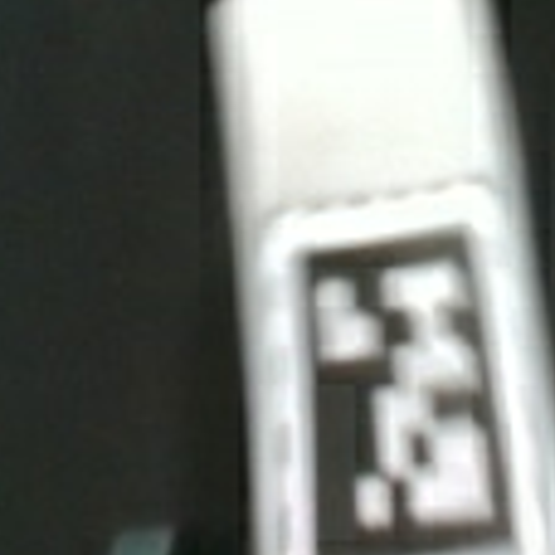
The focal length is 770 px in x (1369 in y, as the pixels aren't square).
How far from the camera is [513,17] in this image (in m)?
0.124

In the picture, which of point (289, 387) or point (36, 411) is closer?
point (289, 387)

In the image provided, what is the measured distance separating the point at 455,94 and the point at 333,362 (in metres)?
0.024

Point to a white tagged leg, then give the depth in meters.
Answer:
(372, 182), 0.090 meters

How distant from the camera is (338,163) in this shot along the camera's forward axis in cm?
9.1

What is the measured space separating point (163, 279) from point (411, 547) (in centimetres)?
5.0

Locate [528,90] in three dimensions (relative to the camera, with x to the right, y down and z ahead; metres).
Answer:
(0.041, -0.017, 0.120)

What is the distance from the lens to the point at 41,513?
0.109m

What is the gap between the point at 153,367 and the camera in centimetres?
11.3

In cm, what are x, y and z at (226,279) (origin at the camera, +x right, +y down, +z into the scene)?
(-0.7, 0.0, 11.6)

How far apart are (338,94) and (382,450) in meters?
0.026

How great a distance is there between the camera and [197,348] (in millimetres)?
113

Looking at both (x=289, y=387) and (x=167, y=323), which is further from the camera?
(x=167, y=323)

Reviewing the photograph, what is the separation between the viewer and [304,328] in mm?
88

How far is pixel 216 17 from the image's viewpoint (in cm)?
12.8

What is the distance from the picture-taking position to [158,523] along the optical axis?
0.107 metres

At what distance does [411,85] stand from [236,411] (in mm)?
37
